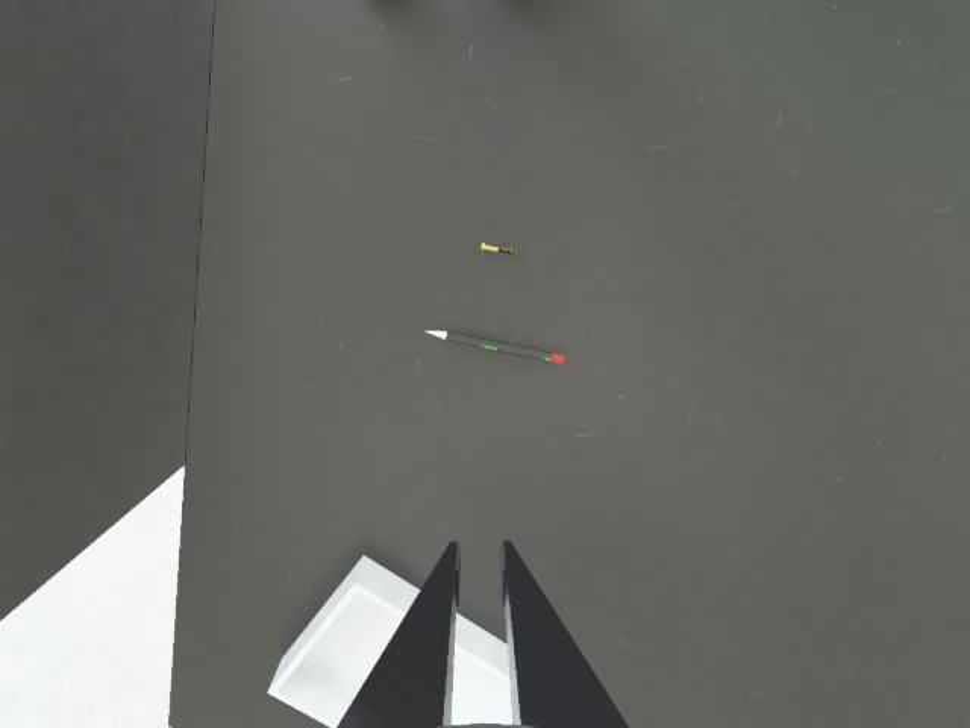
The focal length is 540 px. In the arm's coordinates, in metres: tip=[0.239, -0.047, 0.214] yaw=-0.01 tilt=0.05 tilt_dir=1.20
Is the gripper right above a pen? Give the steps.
Pen: at (499, 346)
Going straight down, the gripper lands at: (472, 345)
Offset right in the image ≈ 0.023 m
Offset up in the image ≈ 0.001 m
Image right, in the arm's axes = (cos(yaw), sin(yaw)) = (cos(-0.01), sin(-0.01)) = (1.000, -0.010)
Image up, in the arm's axes = (-sin(yaw), cos(yaw)) = (0.010, 1.000)
Move = offset right × image right + offset up × image up = 0.023 × (1.000, -0.010) + 0.001 × (0.010, 1.000) = (0.023, 0.001) m
New position = tip + move = (0.239, -0.047) + (0.023, 0.001) = (0.262, -0.046) m
Distance to move = √(0.023² + 0.001²) = 0.023 m
Lined up (within 0.02 m)? 0.023 ≥ 0.02, so no
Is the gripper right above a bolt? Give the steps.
Bolt: at (496, 249)
Going straight down, the gripper lands at: (472, 345)
Offset right in the image ≈ 0.020 m
Offset up in the image ≈ 0.081 m
Image right, in the arm's axes = (cos(yaw), sin(yaw)) = (cos(-0.01), sin(-0.01)) = (1.000, -0.010)
Image up, in the arm's axes = (-sin(yaw), cos(yaw)) = (0.010, 1.000)
Move = offset right × image right + offset up × image up = 0.020 × (1.000, -0.010) + 0.081 × (0.010, 1.000) = (0.021, 0.081) m
New position = tip + move = (0.239, -0.047) + (0.021, 0.081) = (0.260, 0.034) m
Distance to move = √(0.021² + 0.081²) = 0.084 m
Lined up (within 0.02 m)? 0.084 ≥ 0.02, so no
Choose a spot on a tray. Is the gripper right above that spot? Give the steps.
Tray: at (364, 642)
Going straight down, the gripper lands at: (472, 345)
Offset right in the image ≈ -0.109 m
Offset up in the image ≈ -0.298 m
Image right, in the arm's axes = (cos(yaw), sin(yaw)) = (cos(-0.01), sin(-0.01)) = (1.000, -0.010)
Image up, in the arm's axes = (-sin(yaw), cos(yaw)) = (0.010, 1.000)
Move = offset right × image right + offset up × image up = -0.109 × (1.000, -0.010) + (-0.298) × (0.010, 1.000) = (-0.112, -0.297) m
New position = tip + move = (0.239, -0.047) + (-0.112, -0.297) = (0.127, -0.344) m
Distance to move = √((-0.112)² + (-0.297)²) = 0.317 m
Lined up (within 0.02 m)? 0.317 ≥ 0.02, so no
